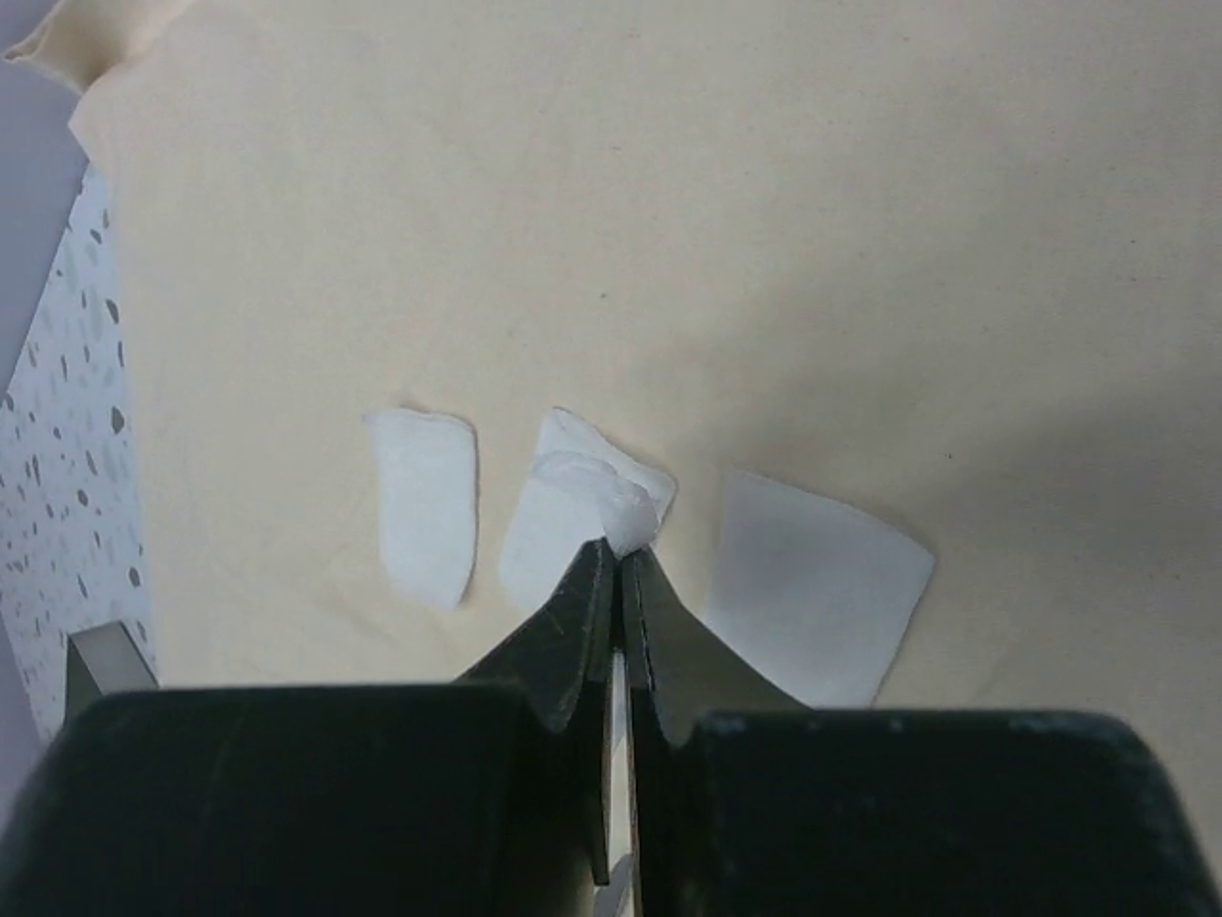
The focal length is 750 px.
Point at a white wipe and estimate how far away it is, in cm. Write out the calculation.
Location: (426, 449)
Endpoints: (419, 412), (424, 599)
Size in the image = sqrt((424 - 419)^2 + (599 - 412)^2) = 187 px
Physical size: about 7.0 cm
Distance from the camera = focal length * physical size / size in the image = 750 * 7.0 / 187 = 28.1 cm
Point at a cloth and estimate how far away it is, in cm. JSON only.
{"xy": [875, 256], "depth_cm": 15.5}
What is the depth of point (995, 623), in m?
0.152
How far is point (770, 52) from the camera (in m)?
0.162
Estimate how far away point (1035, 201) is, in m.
0.135
